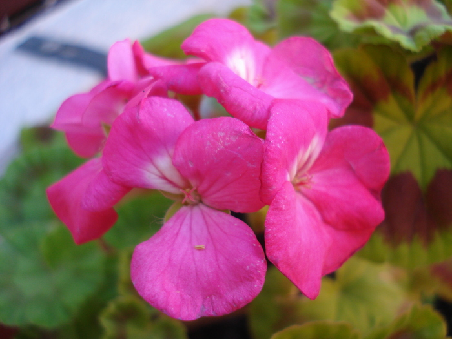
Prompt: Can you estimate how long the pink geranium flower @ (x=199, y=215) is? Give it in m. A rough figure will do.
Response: 0.04 m

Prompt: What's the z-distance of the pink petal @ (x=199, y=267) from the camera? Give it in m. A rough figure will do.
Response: 0.10 m

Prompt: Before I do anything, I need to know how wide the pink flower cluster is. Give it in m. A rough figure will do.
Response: 0.07 m

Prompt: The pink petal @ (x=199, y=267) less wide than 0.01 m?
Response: No

